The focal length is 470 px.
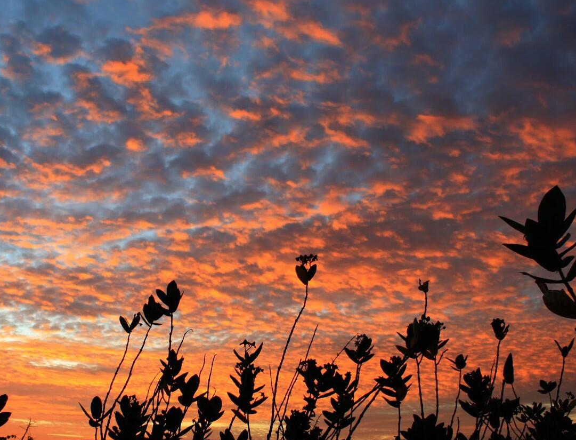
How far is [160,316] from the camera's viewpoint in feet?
11.8

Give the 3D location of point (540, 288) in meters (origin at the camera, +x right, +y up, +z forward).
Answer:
(0.73, -0.20, 1.40)

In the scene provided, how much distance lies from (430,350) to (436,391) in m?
0.28

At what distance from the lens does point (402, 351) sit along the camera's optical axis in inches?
122

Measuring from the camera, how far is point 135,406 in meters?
3.08

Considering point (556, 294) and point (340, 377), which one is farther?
point (340, 377)

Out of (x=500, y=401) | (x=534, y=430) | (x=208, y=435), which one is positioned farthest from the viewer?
(x=534, y=430)

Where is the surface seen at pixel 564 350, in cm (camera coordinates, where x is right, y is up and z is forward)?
(277, -131, 485)

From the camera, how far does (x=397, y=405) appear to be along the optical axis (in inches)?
148

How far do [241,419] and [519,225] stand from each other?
2364 mm

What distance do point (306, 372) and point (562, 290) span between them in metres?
3.06

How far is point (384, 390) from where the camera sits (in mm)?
3721

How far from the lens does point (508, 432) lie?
3889 millimetres

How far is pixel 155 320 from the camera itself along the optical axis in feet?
11.8

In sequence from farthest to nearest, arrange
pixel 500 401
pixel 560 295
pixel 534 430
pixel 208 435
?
pixel 534 430 → pixel 500 401 → pixel 208 435 → pixel 560 295

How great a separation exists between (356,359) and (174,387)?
1.61m

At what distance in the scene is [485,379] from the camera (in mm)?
4140

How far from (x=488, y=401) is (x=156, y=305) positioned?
2878 millimetres

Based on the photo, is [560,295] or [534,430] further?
[534,430]

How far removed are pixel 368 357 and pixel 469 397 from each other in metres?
1.00

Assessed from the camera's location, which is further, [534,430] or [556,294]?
[534,430]

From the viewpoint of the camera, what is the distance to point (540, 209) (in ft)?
4.62

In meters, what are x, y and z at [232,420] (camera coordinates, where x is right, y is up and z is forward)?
(-0.35, -1.25, 2.92)
